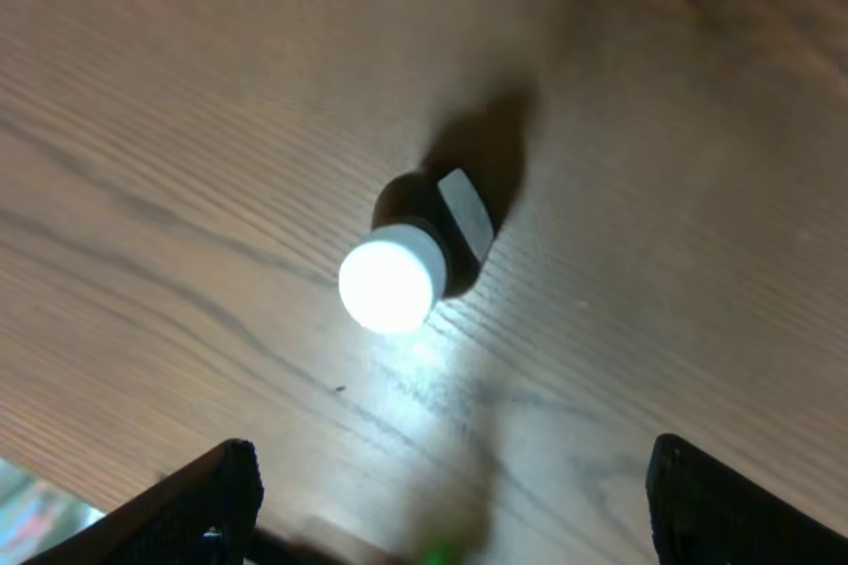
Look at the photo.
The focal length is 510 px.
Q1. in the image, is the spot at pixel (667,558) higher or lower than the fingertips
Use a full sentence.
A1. In the image, the spot at pixel (667,558) appears lower than the fingertips.

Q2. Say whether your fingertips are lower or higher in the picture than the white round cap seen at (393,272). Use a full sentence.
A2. In the picture, the fingertips appear lower than the white round cap seen at (393,272).

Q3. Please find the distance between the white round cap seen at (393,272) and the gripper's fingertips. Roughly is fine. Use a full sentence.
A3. The gap between the jaw tips and the white round cap seen at (393,272) is about 6 cm.

